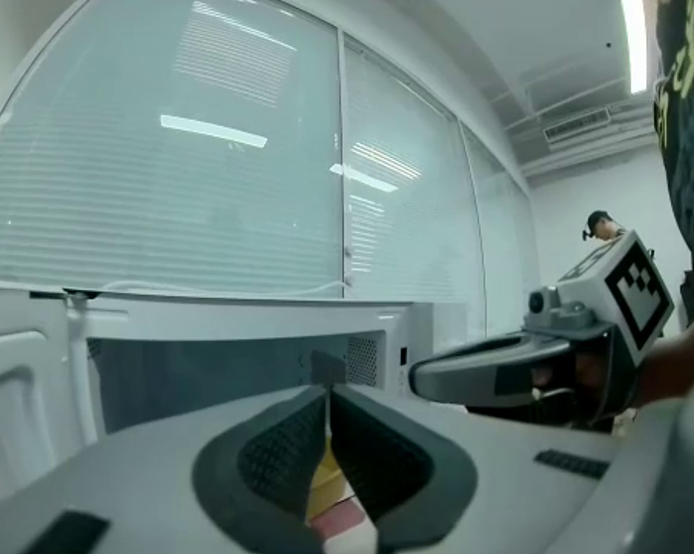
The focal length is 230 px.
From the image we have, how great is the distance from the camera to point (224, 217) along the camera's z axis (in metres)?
0.520

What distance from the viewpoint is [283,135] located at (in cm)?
63.6

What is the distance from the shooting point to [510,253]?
1.900m

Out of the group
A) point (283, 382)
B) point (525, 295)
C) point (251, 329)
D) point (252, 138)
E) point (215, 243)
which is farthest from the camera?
point (525, 295)

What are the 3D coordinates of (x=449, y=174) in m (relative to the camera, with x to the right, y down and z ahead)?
(0.625, -0.618, 1.288)

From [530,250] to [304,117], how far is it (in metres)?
3.060

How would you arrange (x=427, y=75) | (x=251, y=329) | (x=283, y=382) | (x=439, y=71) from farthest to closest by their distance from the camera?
(x=439, y=71) > (x=427, y=75) > (x=283, y=382) > (x=251, y=329)

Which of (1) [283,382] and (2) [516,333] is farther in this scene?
(1) [283,382]

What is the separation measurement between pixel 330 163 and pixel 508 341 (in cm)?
74.0

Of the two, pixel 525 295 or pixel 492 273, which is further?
pixel 525 295

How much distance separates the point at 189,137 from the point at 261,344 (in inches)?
22.03

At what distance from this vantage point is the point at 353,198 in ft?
2.584

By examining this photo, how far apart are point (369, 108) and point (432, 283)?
0.846 m

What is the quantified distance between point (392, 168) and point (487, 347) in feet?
3.049

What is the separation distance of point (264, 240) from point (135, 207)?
0.328 meters

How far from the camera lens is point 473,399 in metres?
0.109

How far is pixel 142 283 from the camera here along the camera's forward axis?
398 millimetres

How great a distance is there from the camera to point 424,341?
27.7 cm

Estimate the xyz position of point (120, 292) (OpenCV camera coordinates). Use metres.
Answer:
(-0.157, 0.011, 0.119)

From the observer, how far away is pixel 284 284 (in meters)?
0.606

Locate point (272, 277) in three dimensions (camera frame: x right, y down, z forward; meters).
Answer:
(-0.195, 0.000, 0.586)

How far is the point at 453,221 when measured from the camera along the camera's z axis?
4.054ft

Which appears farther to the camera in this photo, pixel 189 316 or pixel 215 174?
pixel 215 174
